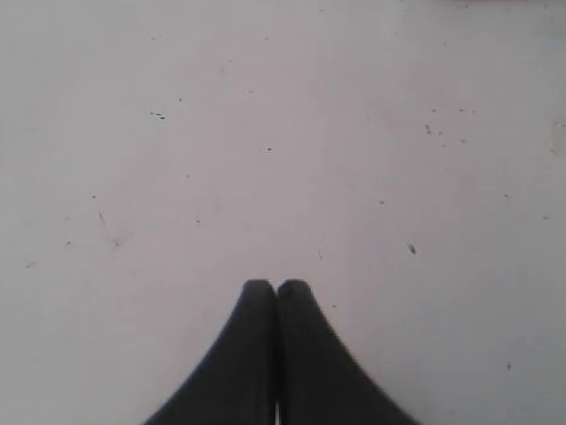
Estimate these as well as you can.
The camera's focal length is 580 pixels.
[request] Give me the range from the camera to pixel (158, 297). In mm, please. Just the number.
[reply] 253
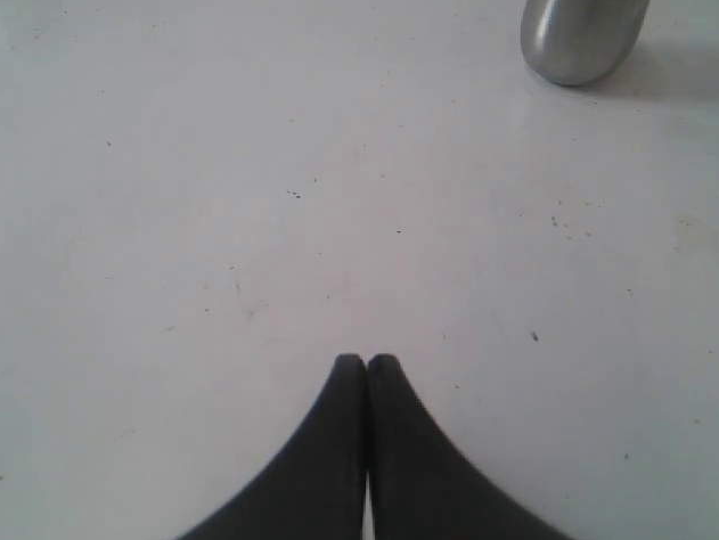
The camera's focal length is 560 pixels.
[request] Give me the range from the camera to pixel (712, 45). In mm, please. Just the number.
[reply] 435
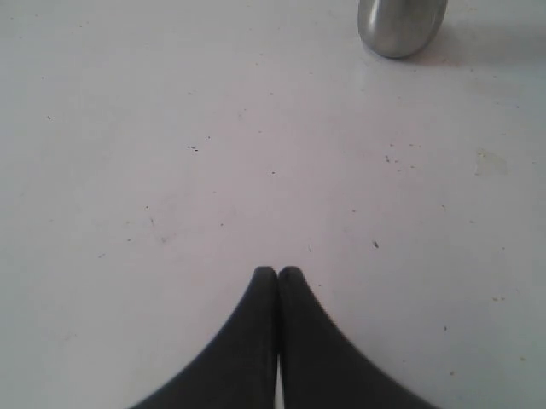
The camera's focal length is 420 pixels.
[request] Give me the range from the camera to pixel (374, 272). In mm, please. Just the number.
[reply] 257
